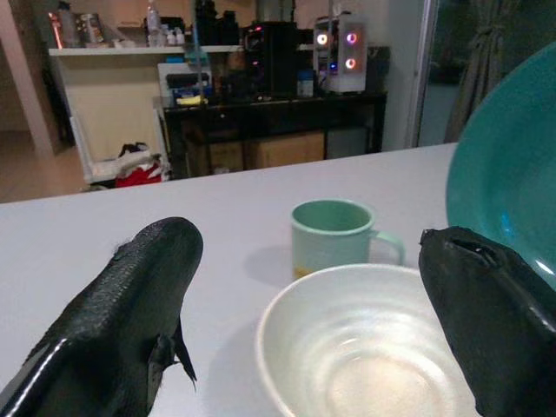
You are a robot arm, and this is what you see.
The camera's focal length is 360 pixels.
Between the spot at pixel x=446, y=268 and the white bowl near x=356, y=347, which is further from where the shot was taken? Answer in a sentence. Of the pair the white bowl near x=356, y=347 and the spot at pixel x=446, y=268, the one farther out is the white bowl near x=356, y=347.
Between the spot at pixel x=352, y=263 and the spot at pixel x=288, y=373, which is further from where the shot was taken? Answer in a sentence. Of the pair the spot at pixel x=288, y=373 and the spot at pixel x=352, y=263, the one farther out is the spot at pixel x=352, y=263.
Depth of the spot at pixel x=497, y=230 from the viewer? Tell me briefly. The depth of the spot at pixel x=497, y=230 is 24.6 centimetres.
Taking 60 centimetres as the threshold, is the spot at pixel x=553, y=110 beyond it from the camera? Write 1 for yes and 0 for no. 0
